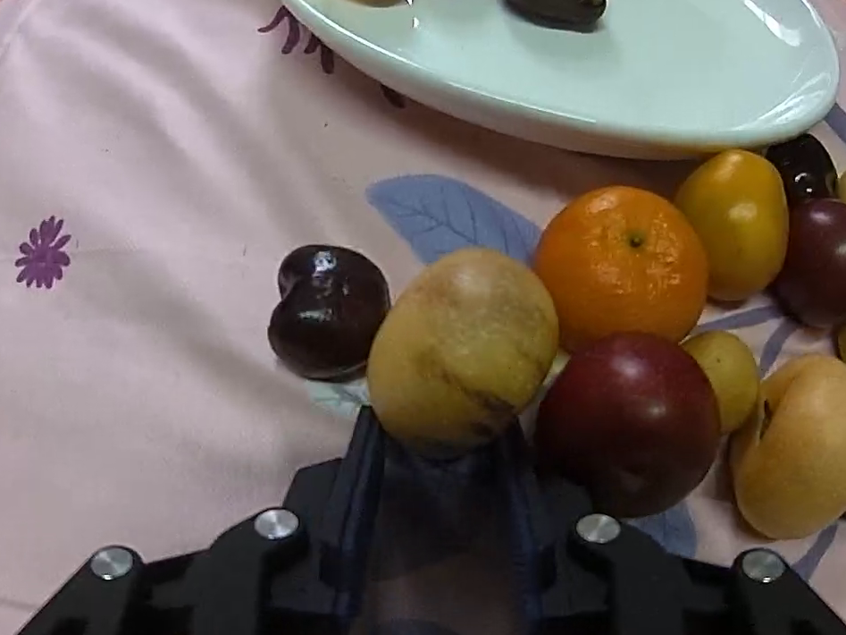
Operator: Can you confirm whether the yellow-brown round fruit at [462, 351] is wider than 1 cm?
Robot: Yes
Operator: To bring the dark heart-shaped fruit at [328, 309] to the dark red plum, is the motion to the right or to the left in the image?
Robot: Right
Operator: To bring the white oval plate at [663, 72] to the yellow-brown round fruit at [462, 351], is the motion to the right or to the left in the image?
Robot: Left
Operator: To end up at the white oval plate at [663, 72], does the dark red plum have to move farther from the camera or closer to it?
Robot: Farther
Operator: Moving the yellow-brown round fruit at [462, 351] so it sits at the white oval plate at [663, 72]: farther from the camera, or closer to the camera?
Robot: Farther
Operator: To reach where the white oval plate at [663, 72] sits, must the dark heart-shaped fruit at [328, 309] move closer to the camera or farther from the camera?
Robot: Farther
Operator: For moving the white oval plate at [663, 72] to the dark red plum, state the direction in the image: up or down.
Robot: Down
